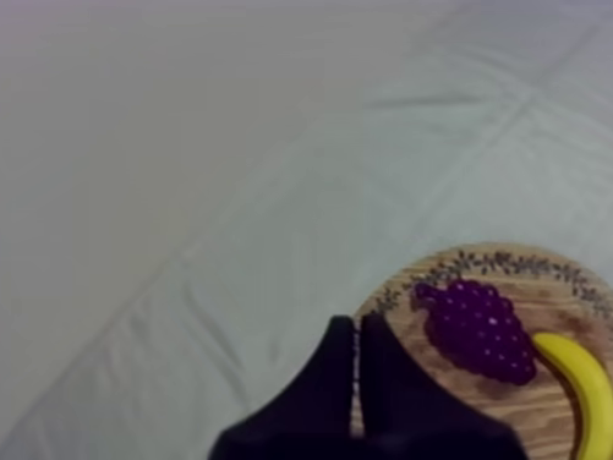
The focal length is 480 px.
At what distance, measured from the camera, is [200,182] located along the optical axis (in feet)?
1.865

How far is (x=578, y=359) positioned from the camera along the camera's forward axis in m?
0.359

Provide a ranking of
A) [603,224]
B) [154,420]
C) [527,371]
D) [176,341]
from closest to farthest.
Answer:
[527,371] < [603,224] < [154,420] < [176,341]

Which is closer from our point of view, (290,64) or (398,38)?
(290,64)

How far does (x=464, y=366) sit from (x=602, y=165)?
296mm

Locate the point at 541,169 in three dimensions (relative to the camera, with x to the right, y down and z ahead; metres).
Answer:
(0.275, -0.072, 0.506)

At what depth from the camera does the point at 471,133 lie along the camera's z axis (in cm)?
56.1

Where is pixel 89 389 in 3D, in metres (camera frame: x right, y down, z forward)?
(-0.282, 0.203, 0.540)

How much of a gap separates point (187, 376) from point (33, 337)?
8.19 inches

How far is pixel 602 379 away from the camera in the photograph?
339 mm

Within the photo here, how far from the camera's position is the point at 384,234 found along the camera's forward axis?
527 mm

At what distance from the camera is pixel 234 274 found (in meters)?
0.561

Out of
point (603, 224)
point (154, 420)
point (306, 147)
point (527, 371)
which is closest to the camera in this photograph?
point (527, 371)

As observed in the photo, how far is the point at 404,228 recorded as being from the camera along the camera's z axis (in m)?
0.523

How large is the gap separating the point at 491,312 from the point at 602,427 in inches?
5.90

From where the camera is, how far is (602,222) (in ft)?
1.471

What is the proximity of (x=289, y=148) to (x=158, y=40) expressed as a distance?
0.250 meters

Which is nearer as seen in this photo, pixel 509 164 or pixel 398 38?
pixel 509 164

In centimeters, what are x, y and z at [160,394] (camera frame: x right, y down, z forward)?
(-17.1, 18.9, 50.8)

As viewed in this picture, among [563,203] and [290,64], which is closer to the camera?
[563,203]

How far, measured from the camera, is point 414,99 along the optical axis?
61.5cm

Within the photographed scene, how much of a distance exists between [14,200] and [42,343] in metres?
0.207

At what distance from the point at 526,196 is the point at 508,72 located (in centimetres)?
21.2
